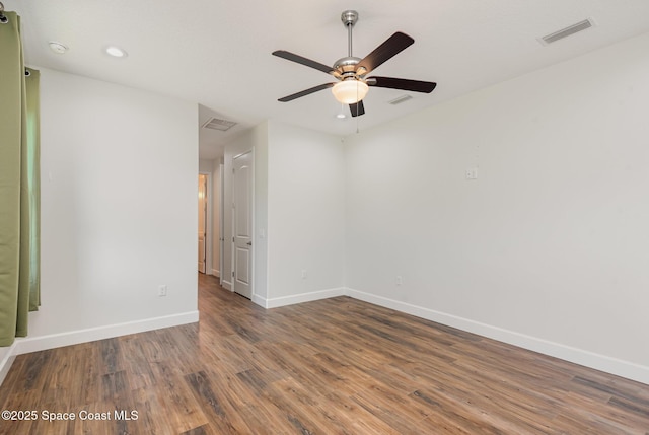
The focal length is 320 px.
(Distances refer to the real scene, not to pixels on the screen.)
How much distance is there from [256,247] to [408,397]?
3.20 m

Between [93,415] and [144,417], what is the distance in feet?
1.11

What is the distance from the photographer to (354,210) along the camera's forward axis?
5.20 meters

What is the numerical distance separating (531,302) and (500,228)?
0.78 m

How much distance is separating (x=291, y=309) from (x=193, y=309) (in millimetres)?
1298

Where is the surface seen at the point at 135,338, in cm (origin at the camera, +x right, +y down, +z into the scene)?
(-200, 128, 334)

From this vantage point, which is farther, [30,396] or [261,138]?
[261,138]

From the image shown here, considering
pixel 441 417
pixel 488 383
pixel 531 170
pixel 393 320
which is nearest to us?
pixel 441 417

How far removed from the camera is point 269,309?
4449 mm

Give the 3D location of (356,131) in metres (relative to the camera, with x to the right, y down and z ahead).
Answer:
(0.51, -1.39, 5.08)

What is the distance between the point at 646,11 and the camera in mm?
2227

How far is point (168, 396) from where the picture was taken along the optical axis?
224 centimetres

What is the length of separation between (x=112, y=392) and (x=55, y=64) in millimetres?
2952

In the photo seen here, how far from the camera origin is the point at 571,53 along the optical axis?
2766mm

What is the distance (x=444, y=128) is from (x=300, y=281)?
9.70 feet

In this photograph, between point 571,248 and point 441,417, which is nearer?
point 441,417

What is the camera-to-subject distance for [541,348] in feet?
9.94

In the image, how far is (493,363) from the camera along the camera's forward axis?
2.81 meters

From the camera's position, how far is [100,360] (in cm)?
280

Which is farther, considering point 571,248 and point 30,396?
point 571,248

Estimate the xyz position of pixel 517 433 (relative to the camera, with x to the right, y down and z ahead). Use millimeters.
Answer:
(1156, 1292, 1890)

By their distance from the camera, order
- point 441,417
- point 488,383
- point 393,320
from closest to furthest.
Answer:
point 441,417, point 488,383, point 393,320

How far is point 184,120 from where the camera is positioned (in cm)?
381
